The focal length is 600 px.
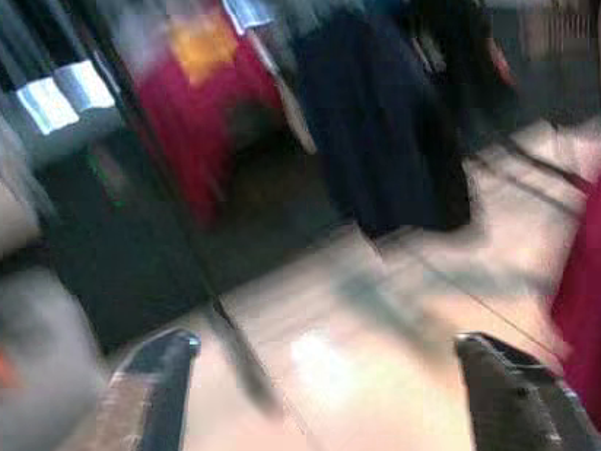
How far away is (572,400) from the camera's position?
0.084m

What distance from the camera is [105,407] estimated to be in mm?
81

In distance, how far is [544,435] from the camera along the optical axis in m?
0.079

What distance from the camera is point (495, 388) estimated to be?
9.3 centimetres
